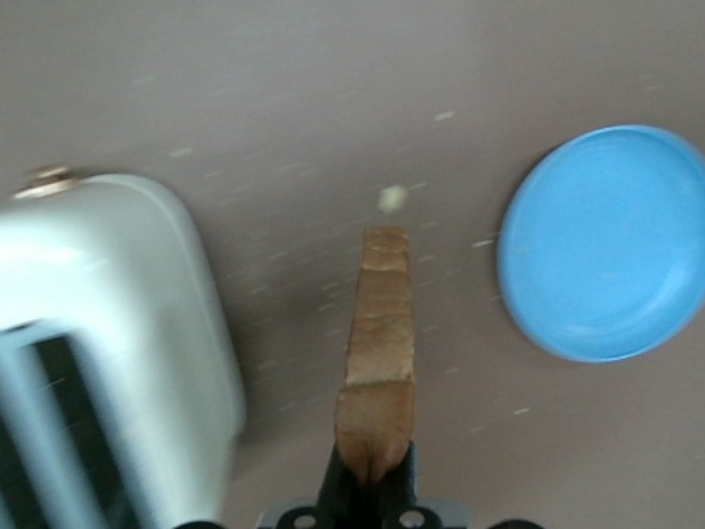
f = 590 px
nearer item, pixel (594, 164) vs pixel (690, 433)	pixel (594, 164)
